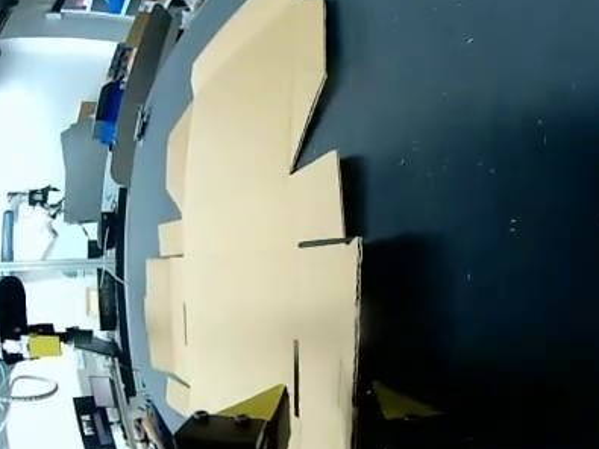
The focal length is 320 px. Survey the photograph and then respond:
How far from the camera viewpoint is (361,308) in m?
0.123

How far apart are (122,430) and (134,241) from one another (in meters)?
3.075

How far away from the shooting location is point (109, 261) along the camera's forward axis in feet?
4.112

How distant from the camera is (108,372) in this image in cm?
254.1

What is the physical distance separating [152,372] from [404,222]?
0.546 meters

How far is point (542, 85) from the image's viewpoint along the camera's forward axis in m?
0.071

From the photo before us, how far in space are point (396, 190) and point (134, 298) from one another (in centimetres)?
65.7

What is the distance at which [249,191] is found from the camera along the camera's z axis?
0.201 m

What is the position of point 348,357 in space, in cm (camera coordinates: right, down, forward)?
(1.9, 5.1, 11.6)

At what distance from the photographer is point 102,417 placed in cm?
234.4

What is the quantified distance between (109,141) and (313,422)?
2.521 meters

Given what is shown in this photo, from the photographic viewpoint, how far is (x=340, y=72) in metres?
0.146

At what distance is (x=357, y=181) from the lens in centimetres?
13.1

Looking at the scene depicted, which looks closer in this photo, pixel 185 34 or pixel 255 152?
pixel 255 152

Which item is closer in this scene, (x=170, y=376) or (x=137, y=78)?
(x=170, y=376)

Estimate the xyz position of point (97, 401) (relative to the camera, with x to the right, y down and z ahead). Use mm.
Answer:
(-2095, 1636, 2374)

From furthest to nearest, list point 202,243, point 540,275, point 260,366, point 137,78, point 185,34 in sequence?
1. point 137,78
2. point 185,34
3. point 202,243
4. point 260,366
5. point 540,275

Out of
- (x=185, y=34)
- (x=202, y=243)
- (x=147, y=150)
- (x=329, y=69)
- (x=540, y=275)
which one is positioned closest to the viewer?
(x=540, y=275)

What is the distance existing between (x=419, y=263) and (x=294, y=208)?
7.3 cm

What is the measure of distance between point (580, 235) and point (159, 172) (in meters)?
0.488

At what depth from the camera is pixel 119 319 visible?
1237 mm

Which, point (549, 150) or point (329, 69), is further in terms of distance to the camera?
point (329, 69)

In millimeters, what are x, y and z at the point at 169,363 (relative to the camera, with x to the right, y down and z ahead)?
(-163, 161, 340)
